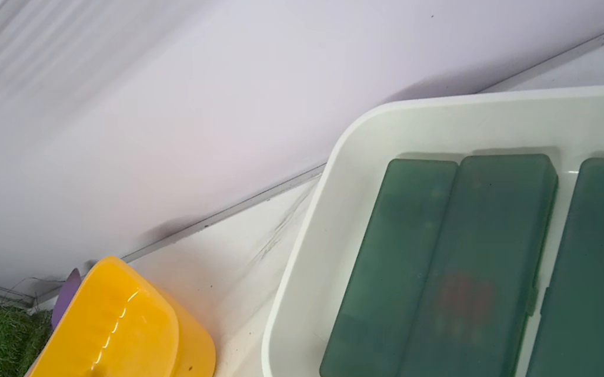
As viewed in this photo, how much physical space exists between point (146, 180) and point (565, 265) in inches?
18.48

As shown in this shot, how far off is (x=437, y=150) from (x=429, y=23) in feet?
0.346

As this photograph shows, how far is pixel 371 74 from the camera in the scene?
1.317 feet

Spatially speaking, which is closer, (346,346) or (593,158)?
(593,158)

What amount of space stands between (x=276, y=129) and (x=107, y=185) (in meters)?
0.249

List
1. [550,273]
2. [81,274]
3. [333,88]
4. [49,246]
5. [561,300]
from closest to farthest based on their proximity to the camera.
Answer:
1. [561,300]
2. [550,273]
3. [333,88]
4. [49,246]
5. [81,274]

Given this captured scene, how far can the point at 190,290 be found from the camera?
19.97 inches

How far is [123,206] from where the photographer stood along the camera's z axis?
57.1 centimetres

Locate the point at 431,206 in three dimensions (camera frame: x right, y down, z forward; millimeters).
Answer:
(108, 15, 324)

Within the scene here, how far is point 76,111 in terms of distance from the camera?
0.440 meters

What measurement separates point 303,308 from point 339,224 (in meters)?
0.077

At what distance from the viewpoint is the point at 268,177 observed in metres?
0.518

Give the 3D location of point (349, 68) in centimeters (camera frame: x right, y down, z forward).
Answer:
(4.7, -10.6, 39.8)

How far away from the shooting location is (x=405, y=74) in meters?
0.400

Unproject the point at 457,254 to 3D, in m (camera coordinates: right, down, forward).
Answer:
(0.118, 0.047, 0.290)

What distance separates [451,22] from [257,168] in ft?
0.860

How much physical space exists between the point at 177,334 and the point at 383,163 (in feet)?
0.825

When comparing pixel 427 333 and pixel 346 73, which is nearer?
pixel 427 333

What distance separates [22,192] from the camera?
1.799ft

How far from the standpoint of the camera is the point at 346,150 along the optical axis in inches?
14.29

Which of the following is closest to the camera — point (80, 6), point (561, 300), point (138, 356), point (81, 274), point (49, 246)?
point (561, 300)

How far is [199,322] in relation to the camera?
0.471 meters
